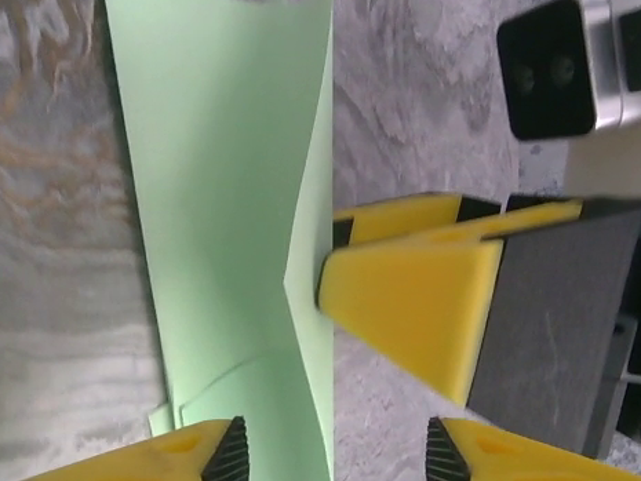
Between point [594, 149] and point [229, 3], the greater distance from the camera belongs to point [594, 149].
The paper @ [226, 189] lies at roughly 0.143 metres from the camera.
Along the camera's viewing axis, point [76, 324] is 0.106 metres out.
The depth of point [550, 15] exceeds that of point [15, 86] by 0.061 metres.
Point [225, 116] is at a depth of 0.144 metres.
